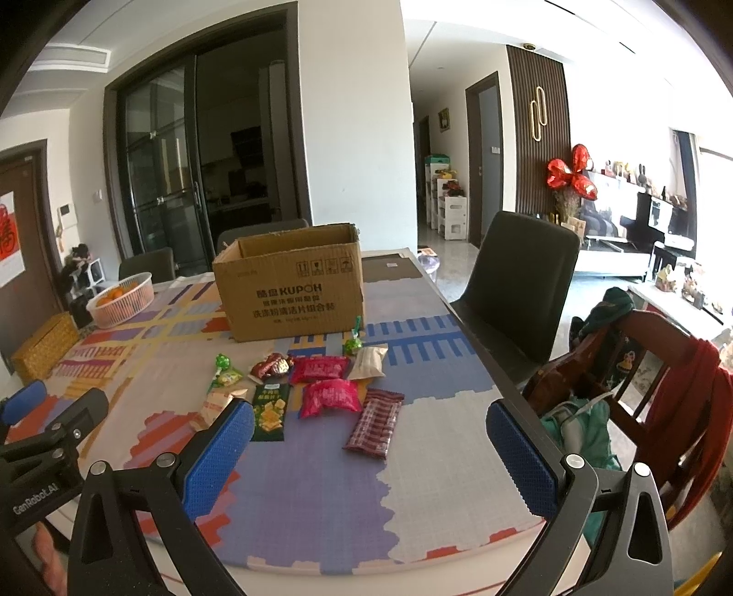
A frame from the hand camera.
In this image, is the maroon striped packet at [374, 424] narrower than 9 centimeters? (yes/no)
Yes

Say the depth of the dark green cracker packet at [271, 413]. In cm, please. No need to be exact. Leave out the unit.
30

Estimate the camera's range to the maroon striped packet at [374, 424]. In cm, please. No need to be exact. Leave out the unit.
28

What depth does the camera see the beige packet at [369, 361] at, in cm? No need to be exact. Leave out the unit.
35

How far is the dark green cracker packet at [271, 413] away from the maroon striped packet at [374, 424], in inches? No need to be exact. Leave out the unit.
5

